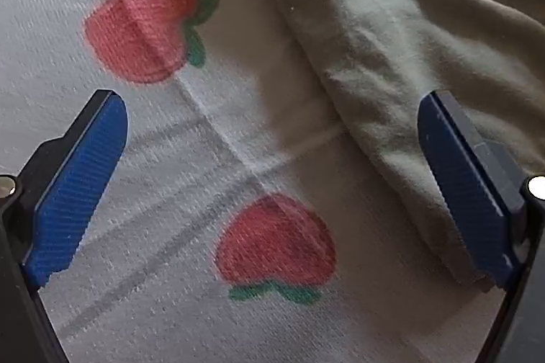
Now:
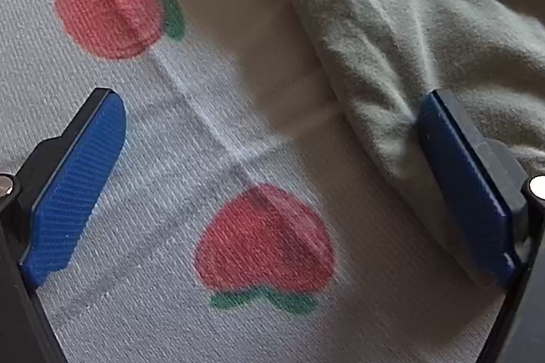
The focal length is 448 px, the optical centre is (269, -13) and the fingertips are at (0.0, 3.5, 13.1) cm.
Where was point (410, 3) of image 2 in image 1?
[402, 36]
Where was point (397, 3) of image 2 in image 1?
[391, 35]
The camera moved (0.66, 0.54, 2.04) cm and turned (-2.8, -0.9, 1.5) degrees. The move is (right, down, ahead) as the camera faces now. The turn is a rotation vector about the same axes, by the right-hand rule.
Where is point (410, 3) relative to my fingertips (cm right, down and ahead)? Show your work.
Match in image 1: (402, 36)
Lens distortion: small
With the camera's turn undone = (402, 36) rotated by (2.8, 0.9, -1.5) degrees = (410, 11)
Disparity in y = 11 - 3 = 8 px, too small to triangulate
Estimated depth ≈ 13.9 cm
Right of the camera = (x - centre x) × depth / focal length = (410 - 269) × 13.9 / 448 = 4.4 cm
Down from the camera = (y - centre y) × depth / focal length = (3 - (-13)) × 13.9 / 448 = 0.5 cm
From the fingertips = (right, down, depth) - fingertips = (4.4, 0.5, 13.9) - (0.0, 3.5, 13.1) = (4.4, -3.0, 0.8) cm
Between the fingers? no
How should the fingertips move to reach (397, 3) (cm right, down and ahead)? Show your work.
Match in image 1: (391, 35)
Lens distortion: too large to triangulate
Estimated depth ≈ 13.8 cm
Right of the camera ≈ 4.1 cm
Down from the camera ≈ 0.5 cm
From the fingertips = (right, down, depth) - fingertips = (4.1, 0.5, 13.8) - (0.0, 3.5, 13.1) = (4.1, -3.0, 0.7) cm
Between the fingers? no
